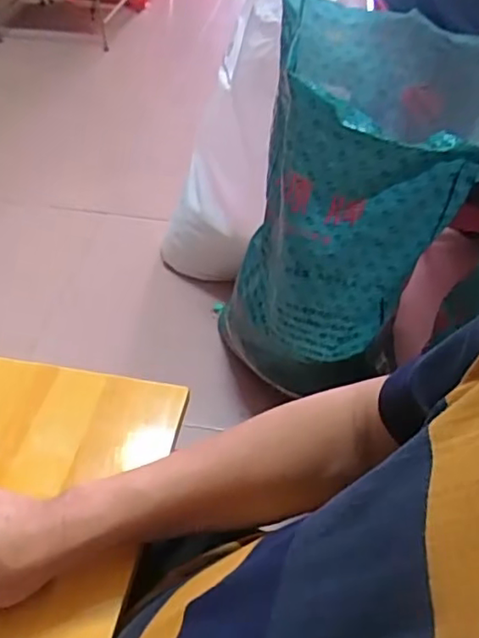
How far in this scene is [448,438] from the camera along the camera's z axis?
288mm

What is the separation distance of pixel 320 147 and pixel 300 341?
31.0cm

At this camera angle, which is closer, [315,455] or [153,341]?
[315,455]

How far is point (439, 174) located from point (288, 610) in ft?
1.91

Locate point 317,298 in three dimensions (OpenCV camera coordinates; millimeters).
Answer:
(110, -28, 881)

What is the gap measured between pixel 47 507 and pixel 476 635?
0.988 feet

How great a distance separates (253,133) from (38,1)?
1.72m

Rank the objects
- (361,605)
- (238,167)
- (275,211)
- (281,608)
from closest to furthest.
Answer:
(361,605) → (281,608) → (275,211) → (238,167)

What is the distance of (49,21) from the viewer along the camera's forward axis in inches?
95.18

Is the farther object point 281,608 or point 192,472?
point 192,472

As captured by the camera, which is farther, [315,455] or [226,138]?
[226,138]

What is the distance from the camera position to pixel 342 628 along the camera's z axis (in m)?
0.26

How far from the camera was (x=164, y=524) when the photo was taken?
0.42 meters

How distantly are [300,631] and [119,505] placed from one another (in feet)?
0.60

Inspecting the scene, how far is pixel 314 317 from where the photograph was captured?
898 mm

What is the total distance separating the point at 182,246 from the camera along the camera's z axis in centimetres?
141.0

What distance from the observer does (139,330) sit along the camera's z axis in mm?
1294

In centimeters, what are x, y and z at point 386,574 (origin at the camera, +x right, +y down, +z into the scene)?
(6.3, 10.9, 26.1)

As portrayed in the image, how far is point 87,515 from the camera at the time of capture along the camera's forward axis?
418 millimetres

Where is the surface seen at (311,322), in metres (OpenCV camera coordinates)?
(0.105, 0.005, 0.907)

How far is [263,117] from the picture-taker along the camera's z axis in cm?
111.3

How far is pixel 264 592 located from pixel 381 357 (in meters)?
0.81

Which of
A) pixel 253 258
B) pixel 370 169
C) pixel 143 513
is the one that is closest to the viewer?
pixel 143 513
